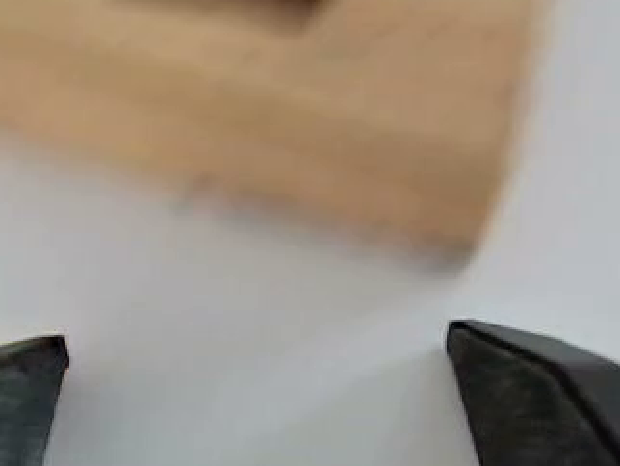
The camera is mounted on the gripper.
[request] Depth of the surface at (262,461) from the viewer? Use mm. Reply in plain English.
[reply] In this image, the depth of the surface at (262,461) is roughly 89 millimetres.
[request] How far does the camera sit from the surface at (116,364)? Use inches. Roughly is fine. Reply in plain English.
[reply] The surface at (116,364) sits 4 inches from the camera.
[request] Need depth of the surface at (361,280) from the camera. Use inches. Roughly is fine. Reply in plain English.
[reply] In this image, the depth of the surface at (361,280) is roughly 4 inches.
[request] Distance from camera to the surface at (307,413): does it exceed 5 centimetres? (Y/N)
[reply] Y
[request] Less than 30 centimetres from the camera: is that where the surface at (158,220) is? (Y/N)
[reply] Y
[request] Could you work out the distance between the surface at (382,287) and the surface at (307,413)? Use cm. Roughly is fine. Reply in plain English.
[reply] Taking depth into account, the surface at (382,287) and the surface at (307,413) are 3 centimetres apart.
